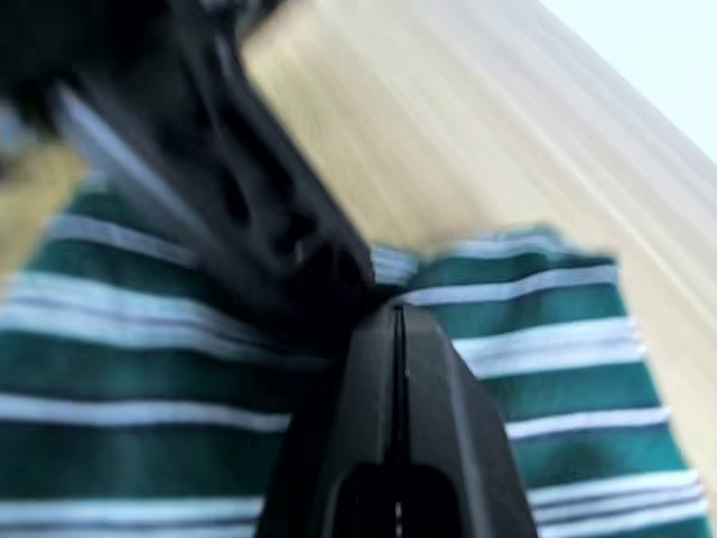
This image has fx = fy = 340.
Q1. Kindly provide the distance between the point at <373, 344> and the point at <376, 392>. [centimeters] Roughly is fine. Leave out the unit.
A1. 1

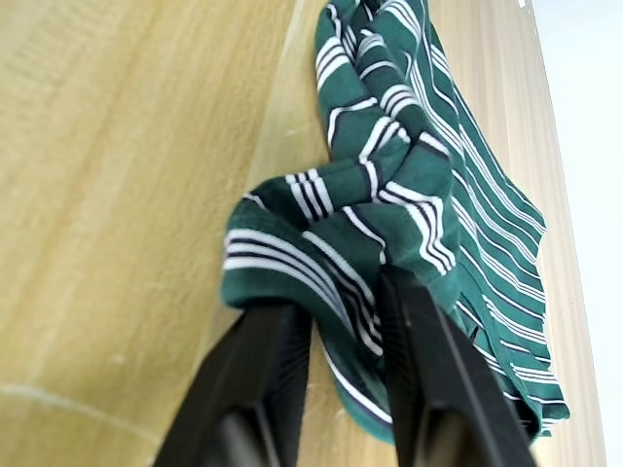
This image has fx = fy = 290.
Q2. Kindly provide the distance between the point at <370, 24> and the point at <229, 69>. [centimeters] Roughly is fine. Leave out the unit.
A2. 8

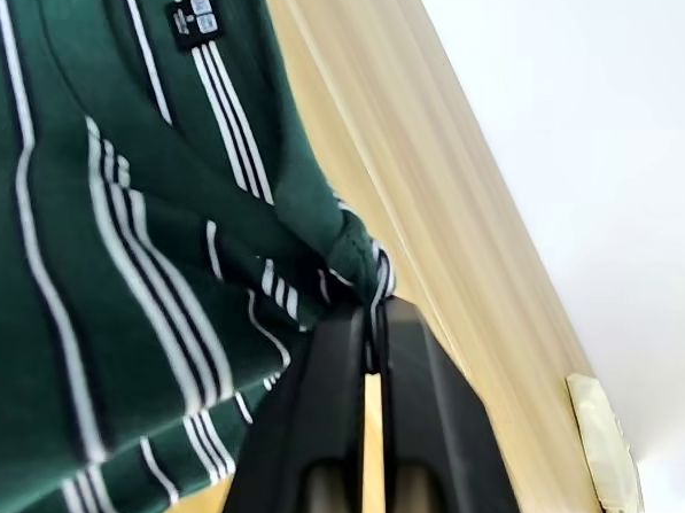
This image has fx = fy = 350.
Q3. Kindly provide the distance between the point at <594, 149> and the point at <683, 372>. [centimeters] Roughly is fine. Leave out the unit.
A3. 38

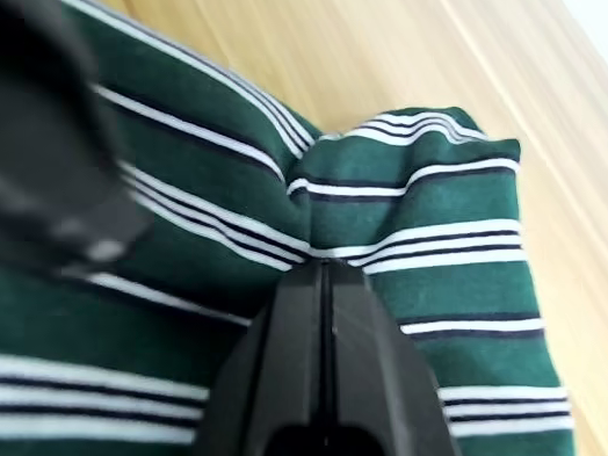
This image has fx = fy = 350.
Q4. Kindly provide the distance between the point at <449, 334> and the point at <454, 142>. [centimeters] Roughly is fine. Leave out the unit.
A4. 7

